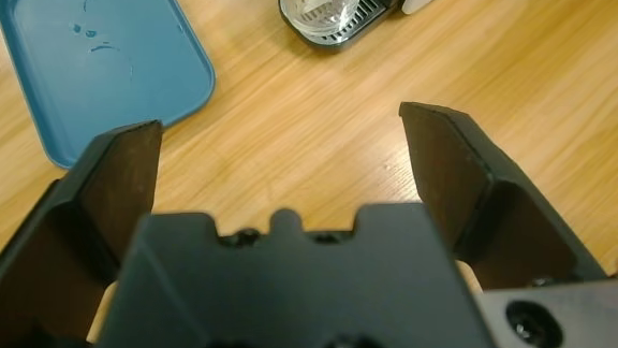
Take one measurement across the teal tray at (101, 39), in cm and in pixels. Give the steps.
True span ~ 17.1 cm
Opposite edges: (20, 84), (178, 5)
Apparent span = sqrt((178 - 20)**2 + (84 - 5)**2) = 177 px
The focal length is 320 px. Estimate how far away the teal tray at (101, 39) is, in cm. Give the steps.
Depth = focal length * true span / apparent span = 320 * 17.1 / 177 = 30.9 cm
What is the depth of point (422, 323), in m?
0.042
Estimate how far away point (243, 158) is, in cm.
28.9
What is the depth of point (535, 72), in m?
0.291
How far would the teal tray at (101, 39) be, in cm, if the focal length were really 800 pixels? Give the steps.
Depth = focal length * true span / apparent span = 800 * 17.1 / 177 = 77.3 cm
